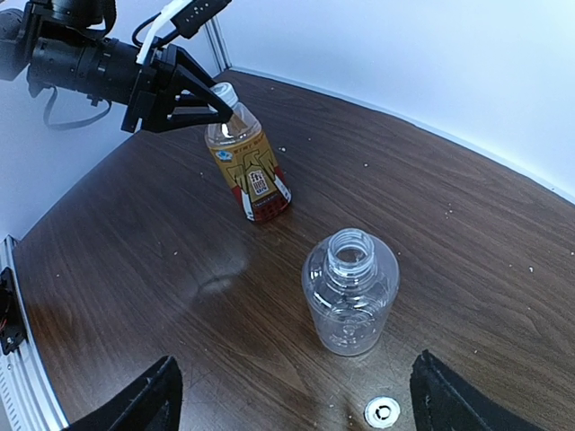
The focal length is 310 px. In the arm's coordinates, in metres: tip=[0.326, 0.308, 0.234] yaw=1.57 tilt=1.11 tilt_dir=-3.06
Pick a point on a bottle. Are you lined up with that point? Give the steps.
Bottle: at (350, 274)
Going straight down, the gripper lands at: (333, 407)
Error right in the image ≈ 0.023 m
Error up in the image ≈ 0.067 m
Image right, in the arm's axes = (cos(yaw), sin(yaw)) = (cos(1.57), sin(1.57)) = (0.001, 1.000)
Image up, in the arm's axes = (-sin(yaw), cos(yaw)) = (-1.000, 0.001)
Move = error right × image right + error up × image up = 0.023 × (0.001, 1.000) + 0.067 × (-1.000, 0.001) = (-0.067, 0.023) m
New position = tip + move = (0.326, 0.308) + (-0.067, 0.023) = (0.259, 0.331) m
Length of the move = √((-0.067)² + 0.023²) = 0.071 m
Lined up (within 0.02 m)? 0.071 ≥ 0.02, so no
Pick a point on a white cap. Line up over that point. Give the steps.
White cap: at (225, 90)
Going straight down, the gripper lands at: (333, 407)
Error right in the image ≈ -0.071 m
Error up in the image ≈ 0.255 m
Image right, in the arm's axes = (cos(yaw), sin(yaw)) = (cos(1.57), sin(1.57)) = (0.001, 1.000)
Image up, in the arm's axes = (-sin(yaw), cos(yaw)) = (-1.000, 0.001)
Move = error right × image right + error up × image up = -0.071 × (0.001, 1.000) + 0.255 × (-1.000, 0.001) = (-0.255, -0.071) m
New position = tip + move = (0.326, 0.308) + (-0.255, -0.071) = (0.071, 0.237) m
Length of the move = √((-0.255)² + (-0.071)²) = 0.265 m
Lined up to begin with (within 0.02 m)? 0.265 ≥ 0.02, so no
